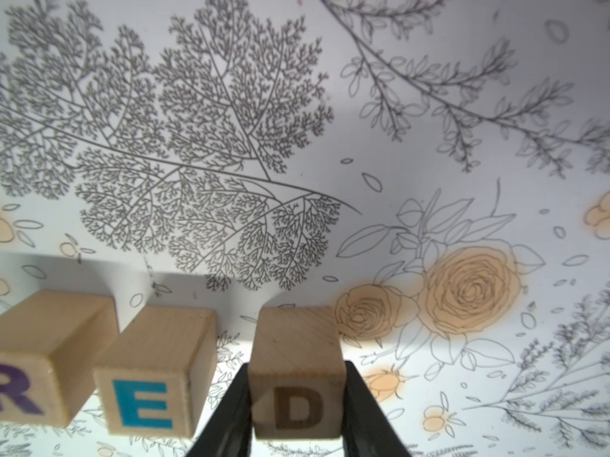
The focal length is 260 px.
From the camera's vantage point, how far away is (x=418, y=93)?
0.08 m

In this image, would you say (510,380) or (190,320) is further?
(510,380)

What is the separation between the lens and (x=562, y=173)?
9.0cm

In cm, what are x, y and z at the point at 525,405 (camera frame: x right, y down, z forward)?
(10.6, 7.9, 12.7)

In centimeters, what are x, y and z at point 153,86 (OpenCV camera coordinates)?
(-4.6, -4.0, 7.5)

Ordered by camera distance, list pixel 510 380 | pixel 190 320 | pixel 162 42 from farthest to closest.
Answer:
1. pixel 510 380
2. pixel 190 320
3. pixel 162 42

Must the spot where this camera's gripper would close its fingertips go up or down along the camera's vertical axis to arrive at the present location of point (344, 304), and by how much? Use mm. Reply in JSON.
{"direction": "up", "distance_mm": 23}

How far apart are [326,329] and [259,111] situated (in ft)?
0.24

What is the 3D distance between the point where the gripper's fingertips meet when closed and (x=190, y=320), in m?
0.04

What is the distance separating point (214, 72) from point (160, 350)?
8.4 centimetres

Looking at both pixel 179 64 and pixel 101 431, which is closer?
pixel 179 64

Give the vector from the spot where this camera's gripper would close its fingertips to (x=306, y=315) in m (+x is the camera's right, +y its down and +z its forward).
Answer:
(0.004, -0.020, 0.004)

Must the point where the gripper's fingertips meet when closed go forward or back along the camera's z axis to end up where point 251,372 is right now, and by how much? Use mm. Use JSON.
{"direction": "back", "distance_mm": 18}

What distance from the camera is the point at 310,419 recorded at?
81mm

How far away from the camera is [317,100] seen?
0.08 m

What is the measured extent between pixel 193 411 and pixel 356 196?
86mm

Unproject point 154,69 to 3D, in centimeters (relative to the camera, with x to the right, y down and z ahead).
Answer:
(-4.5, -4.4, 7.4)

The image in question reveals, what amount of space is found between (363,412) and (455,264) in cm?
6.1

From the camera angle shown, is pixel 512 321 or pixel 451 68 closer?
pixel 451 68

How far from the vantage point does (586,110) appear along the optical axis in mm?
84

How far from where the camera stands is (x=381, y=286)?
0.10 metres

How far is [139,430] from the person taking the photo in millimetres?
82

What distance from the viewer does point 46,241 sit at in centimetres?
9.0

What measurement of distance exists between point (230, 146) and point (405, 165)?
0.190ft

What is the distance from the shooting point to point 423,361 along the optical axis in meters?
0.12

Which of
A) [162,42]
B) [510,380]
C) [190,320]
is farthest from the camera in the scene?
[510,380]

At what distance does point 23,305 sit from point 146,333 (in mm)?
46
